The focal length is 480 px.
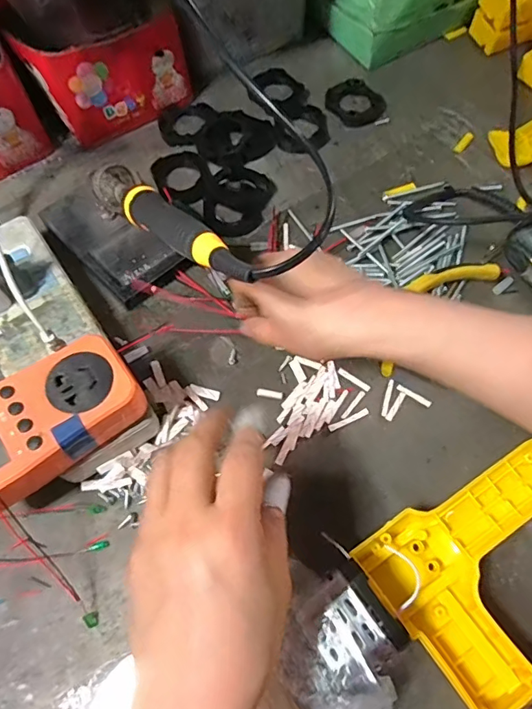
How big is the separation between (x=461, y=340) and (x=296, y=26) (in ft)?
1.572

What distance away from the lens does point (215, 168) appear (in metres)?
0.478

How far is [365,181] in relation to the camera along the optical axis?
0.469 metres

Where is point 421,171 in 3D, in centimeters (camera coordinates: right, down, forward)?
(15.1, -17.4, 47.2)

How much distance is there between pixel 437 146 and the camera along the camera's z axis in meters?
0.488

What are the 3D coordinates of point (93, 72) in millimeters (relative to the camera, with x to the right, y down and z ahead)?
(-152, -248, 454)

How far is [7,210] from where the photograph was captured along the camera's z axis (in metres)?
0.463

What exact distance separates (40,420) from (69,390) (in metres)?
0.025

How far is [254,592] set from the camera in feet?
0.630

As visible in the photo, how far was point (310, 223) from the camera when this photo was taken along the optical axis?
447 millimetres

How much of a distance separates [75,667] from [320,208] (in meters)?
0.404

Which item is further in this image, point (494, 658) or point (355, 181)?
point (355, 181)

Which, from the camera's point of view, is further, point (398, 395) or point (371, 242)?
point (371, 242)

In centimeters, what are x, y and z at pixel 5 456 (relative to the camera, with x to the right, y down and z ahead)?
(-15.5, 6.2, 28.8)

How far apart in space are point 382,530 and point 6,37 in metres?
0.508

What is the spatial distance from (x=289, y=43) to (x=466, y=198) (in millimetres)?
290

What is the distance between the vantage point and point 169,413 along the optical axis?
356 millimetres

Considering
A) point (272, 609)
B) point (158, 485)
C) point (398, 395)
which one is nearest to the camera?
point (272, 609)

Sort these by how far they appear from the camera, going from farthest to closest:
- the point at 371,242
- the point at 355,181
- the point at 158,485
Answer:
the point at 355,181 > the point at 371,242 > the point at 158,485

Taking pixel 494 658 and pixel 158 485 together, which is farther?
pixel 494 658

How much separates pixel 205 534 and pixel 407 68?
0.545 m

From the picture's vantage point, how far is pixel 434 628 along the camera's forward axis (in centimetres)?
28.2

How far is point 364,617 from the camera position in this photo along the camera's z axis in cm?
24.8
